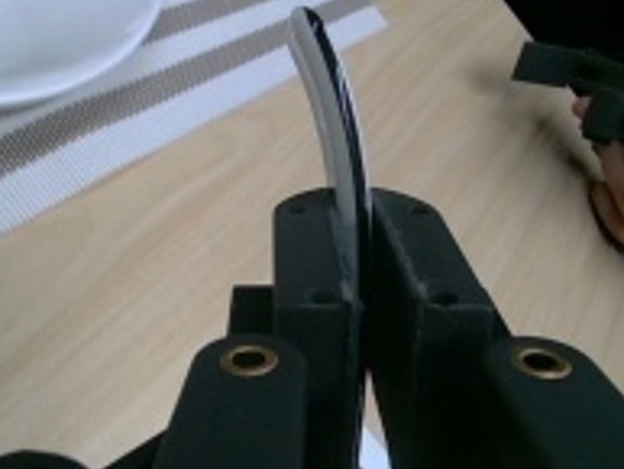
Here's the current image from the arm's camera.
The distance from the camera to pixel (17, 425) comes out to 17 cm.
The picture puts pixel (260, 344) at a depth of 7 cm.
Looking at pixel (583, 338) and pixel (269, 273), what sits nearer the lens is pixel (269, 273).
From pixel (502, 8) to pixel (260, 344) it is 50 cm.
